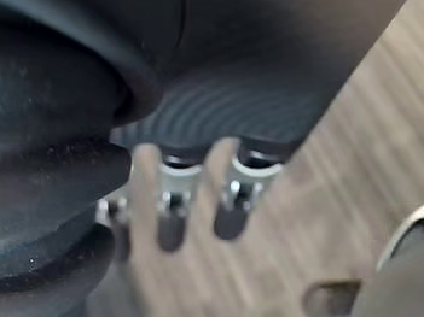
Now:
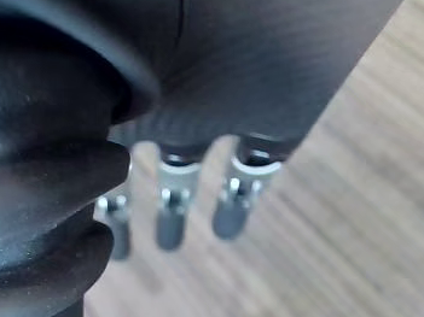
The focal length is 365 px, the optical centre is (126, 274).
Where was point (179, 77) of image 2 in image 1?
on the gripper
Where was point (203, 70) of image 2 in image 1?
on the gripper
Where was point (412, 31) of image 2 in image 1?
out of view
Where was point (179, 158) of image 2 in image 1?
on the gripper
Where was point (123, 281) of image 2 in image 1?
hidden
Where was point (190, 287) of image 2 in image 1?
[341, 186]
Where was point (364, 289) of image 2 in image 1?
out of view
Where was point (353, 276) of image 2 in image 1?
out of view
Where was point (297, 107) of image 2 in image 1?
on the gripper
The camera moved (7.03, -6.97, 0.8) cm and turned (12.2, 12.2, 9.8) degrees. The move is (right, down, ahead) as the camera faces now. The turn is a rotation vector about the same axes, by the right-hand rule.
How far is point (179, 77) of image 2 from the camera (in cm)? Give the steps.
In image 1: it moves with the camera, so can't triangulate
Estimated depth ≈ 7.3 cm
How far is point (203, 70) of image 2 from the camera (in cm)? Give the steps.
In image 1: it moves with the camera, so can't triangulate
Estimated depth ≈ 7.3 cm
